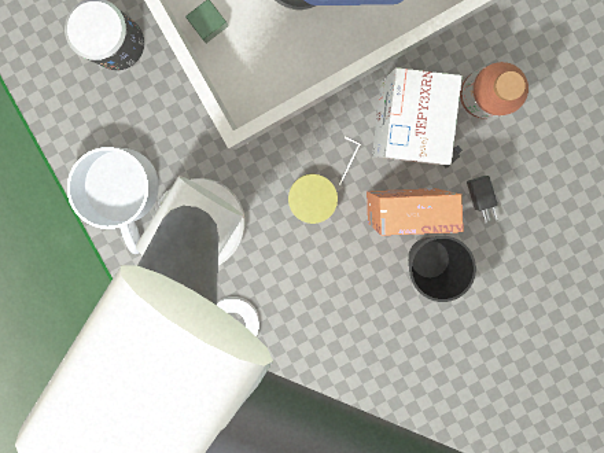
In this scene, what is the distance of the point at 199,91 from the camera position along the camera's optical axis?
0.909 metres

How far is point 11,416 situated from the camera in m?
1.138

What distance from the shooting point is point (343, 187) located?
103.9cm

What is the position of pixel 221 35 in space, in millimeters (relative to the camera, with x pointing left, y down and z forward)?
(96, -230, 1020)

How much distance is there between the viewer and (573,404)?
3.485 feet

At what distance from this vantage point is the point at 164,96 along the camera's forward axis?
40.49 inches

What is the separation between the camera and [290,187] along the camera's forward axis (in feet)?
3.407

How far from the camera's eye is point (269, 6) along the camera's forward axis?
1017mm

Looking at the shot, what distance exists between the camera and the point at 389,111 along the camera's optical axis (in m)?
0.893

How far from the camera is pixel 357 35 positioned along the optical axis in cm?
102.1
